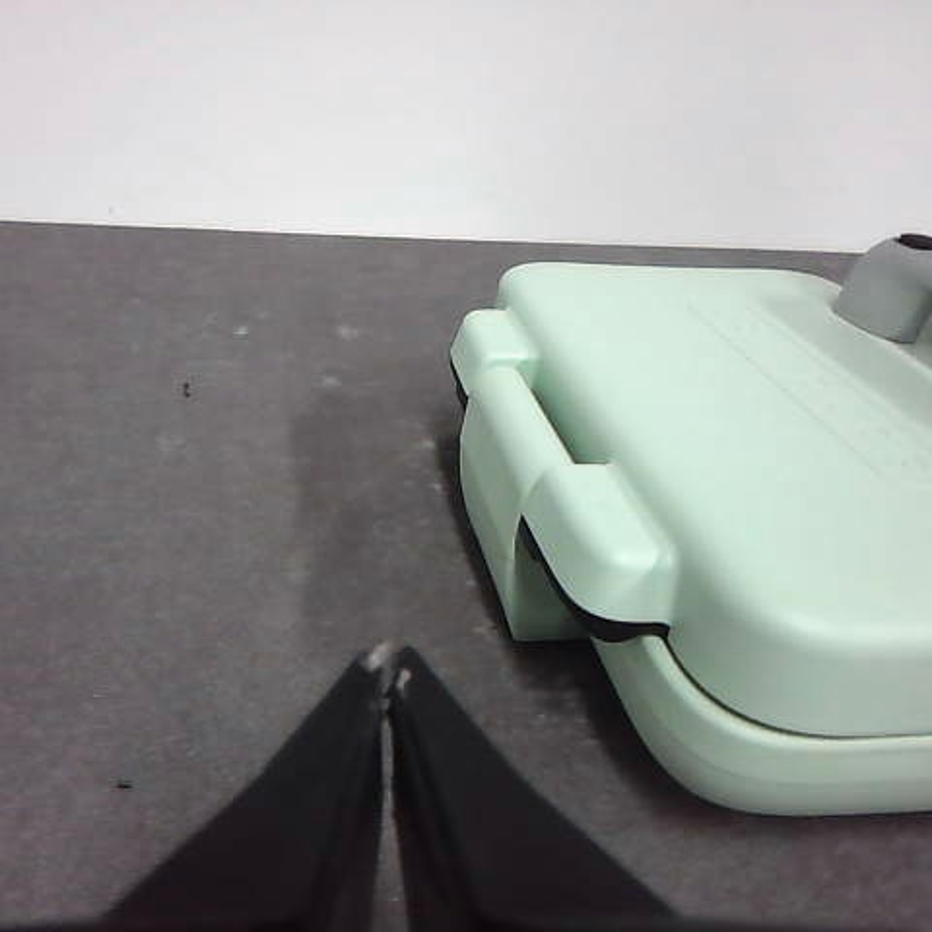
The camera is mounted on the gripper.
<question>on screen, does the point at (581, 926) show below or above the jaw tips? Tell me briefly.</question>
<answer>The point at (581, 926) appears below the jaw tips in the picture.</answer>
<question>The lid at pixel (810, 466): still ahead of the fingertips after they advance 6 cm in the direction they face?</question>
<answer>yes</answer>
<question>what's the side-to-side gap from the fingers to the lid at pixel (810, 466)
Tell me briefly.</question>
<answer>Around 12.0 cm to the right.</answer>
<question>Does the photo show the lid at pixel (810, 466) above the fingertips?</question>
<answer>Yes.</answer>
